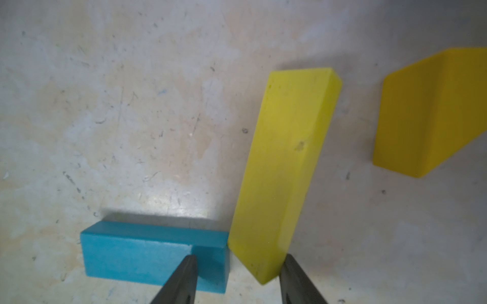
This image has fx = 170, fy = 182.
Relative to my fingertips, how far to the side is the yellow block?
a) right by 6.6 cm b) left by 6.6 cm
a
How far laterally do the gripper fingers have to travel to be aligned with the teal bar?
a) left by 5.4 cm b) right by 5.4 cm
a
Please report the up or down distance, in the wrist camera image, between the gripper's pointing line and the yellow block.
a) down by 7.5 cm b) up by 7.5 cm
b
